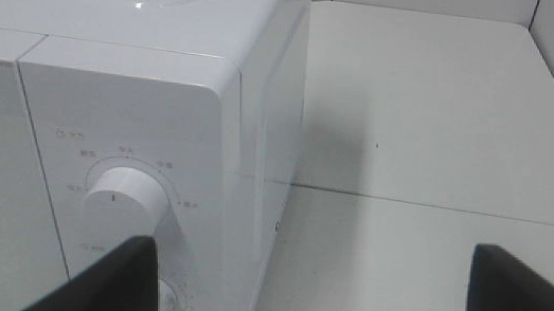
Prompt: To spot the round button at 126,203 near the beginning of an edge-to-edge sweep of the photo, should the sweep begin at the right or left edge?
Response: Left.

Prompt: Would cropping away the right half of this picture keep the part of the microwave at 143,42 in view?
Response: Yes.

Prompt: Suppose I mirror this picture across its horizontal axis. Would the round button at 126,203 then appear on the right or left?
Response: Left.

